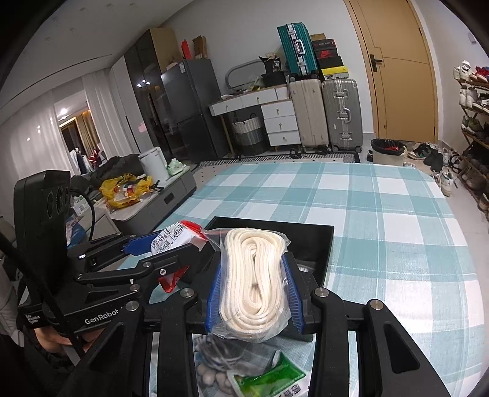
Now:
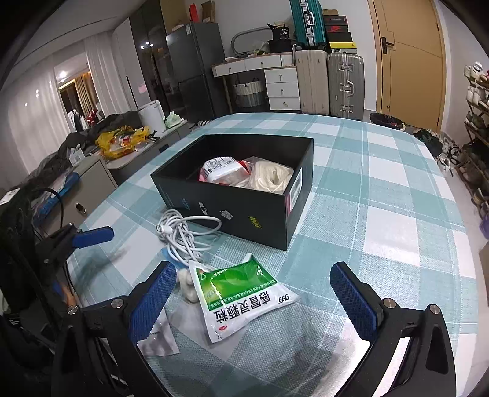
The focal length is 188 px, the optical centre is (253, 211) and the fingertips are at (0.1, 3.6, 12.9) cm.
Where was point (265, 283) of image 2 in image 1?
[295, 378]
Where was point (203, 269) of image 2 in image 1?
[239, 374]
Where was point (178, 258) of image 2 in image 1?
[215, 366]
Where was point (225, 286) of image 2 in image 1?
[262, 388]
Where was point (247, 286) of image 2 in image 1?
[281, 384]
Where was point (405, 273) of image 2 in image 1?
[418, 342]
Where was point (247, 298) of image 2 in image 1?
[281, 393]
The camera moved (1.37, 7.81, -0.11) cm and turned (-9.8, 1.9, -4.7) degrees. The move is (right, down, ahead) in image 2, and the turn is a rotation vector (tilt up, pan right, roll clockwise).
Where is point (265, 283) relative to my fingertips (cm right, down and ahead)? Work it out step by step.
In image 1: (295, 378)
Lens distortion: too large to triangulate
Estimated depth ≈ 15.2 cm
Right of the camera ≈ 1.0 cm
Down from the camera ≈ 6.1 cm
Offset = (right, down, depth) - fingertips = (1.0, 6.1, 15.2) - (0.1, 3.6, 12.9) = (0.9, 2.5, 2.3) cm
Between the fingers? no
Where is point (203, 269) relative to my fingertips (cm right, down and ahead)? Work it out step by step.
In image 1: (239, 374)
Lens distortion: too large to triangulate
Estimated depth ≈ 14.6 cm
Right of the camera ≈ -4.2 cm
Down from the camera ≈ 4.7 cm
Offset = (right, down, depth) - fingertips = (-4.2, 4.7, 14.6) - (0.1, 3.6, 12.9) = (-4.3, 1.1, 1.7) cm
Between the fingers? maybe
